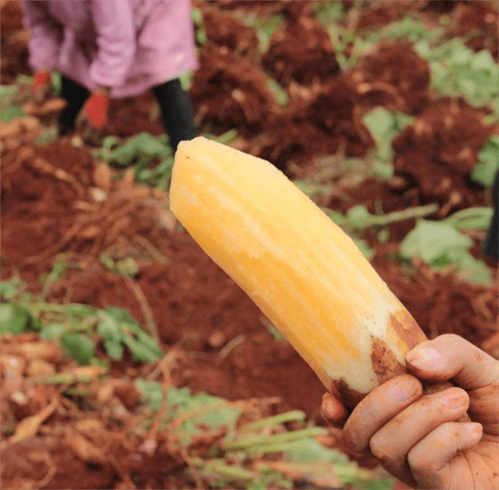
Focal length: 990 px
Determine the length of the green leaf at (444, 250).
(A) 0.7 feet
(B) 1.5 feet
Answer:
(A)
